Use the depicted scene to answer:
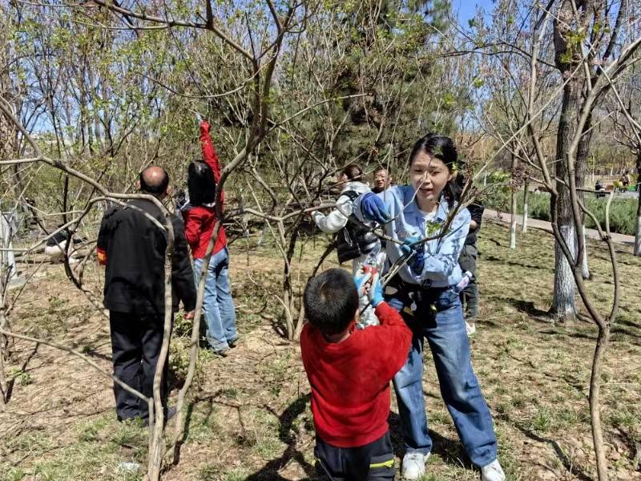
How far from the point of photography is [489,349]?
14.3ft

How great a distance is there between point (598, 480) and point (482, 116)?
248 cm

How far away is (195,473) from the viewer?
259 centimetres

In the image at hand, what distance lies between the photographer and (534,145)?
207 cm

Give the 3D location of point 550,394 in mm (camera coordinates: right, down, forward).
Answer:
(1670, 1116, 3436)

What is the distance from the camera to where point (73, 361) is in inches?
163

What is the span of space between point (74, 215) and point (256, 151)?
6.00ft

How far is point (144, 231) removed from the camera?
283 centimetres

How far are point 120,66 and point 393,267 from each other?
3.32 metres

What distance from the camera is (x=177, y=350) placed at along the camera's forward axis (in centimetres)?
349

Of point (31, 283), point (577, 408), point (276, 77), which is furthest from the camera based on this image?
point (31, 283)

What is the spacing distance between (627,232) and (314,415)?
1413cm

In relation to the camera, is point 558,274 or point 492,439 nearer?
point 492,439

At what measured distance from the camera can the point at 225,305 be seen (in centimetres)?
429

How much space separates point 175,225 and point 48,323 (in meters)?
3.47

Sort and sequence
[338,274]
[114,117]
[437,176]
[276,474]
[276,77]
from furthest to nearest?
[276,77], [114,117], [276,474], [437,176], [338,274]

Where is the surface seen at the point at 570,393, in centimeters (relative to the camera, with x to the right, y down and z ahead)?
(181, 111, 343)

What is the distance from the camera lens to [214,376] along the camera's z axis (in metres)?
3.76

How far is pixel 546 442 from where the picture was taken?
2785 millimetres

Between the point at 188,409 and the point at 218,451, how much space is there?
21.6 inches

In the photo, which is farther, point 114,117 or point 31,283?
point 31,283

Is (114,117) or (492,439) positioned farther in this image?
(114,117)

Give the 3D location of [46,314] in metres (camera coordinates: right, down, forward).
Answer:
(-3.25, 0.88, 5.59)
